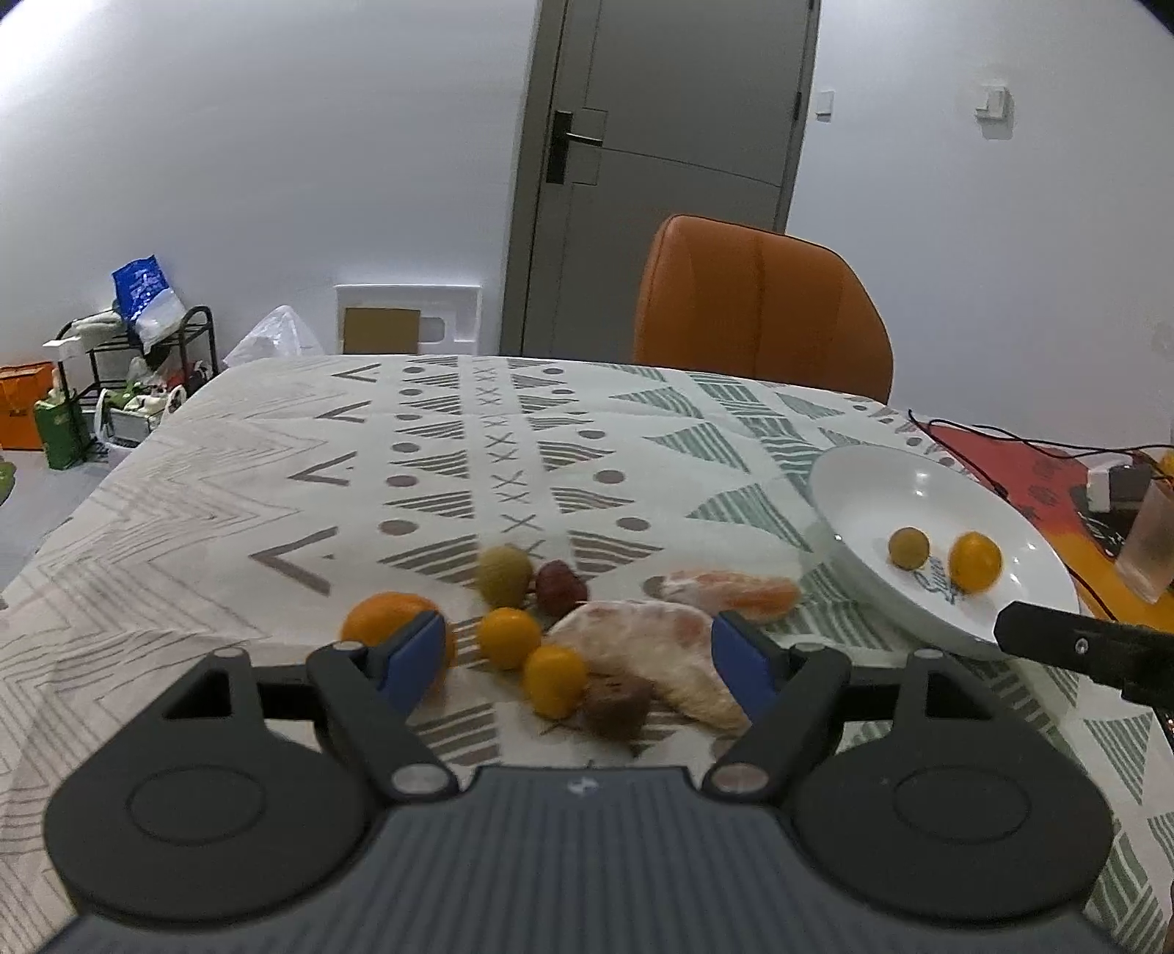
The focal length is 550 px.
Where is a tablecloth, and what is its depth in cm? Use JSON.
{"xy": [221, 470], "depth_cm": 28.9}
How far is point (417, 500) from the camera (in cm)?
28.8
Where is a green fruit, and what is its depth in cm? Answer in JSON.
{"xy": [503, 574], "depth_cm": 23.1}
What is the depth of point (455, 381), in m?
0.44
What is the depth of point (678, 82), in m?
1.30
